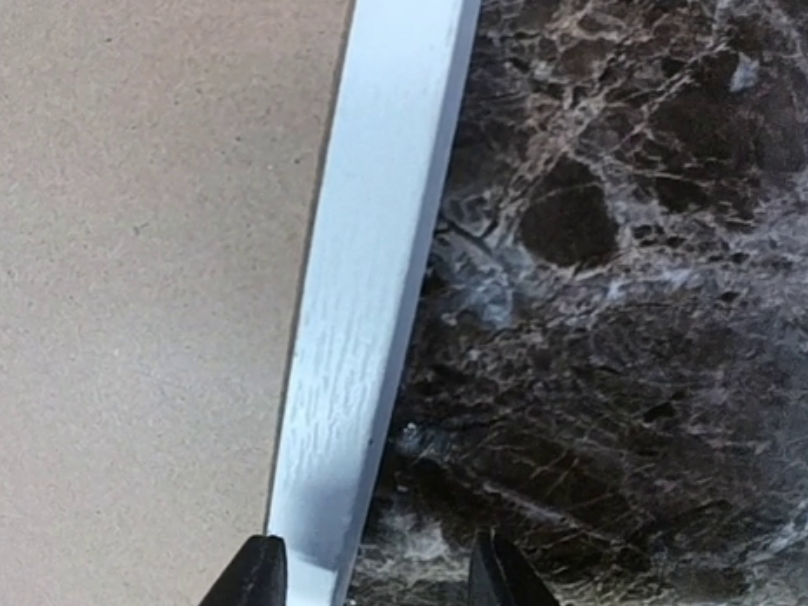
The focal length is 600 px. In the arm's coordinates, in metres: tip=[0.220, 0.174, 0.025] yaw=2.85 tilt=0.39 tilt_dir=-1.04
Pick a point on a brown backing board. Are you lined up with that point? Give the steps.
Brown backing board: pixel (91, 32)
Where the gripper would land: (404, 508)
Error right in the image: about -0.068 m
Error up in the image: about 0.095 m
Image right, in the arm's axes = (cos(yaw), sin(yaw)) = (cos(2.85), sin(2.85)) = (-0.958, 0.287)
Image up, in the arm's axes = (-sin(yaw), cos(yaw)) = (-0.287, -0.958)
Move = error right * image right + error up * image up = -0.068 * (-0.958, 0.287) + 0.095 * (-0.287, -0.958) = (0.038, -0.111) m
Target = tip + move = (0.220, 0.174) + (0.038, -0.111) = (0.258, 0.063) m
Distance to move = sqrt(0.038^2 + (-0.111)^2) = 0.117 m
Lined up (within 0.02 m)? 0.117 >= 0.02, so no
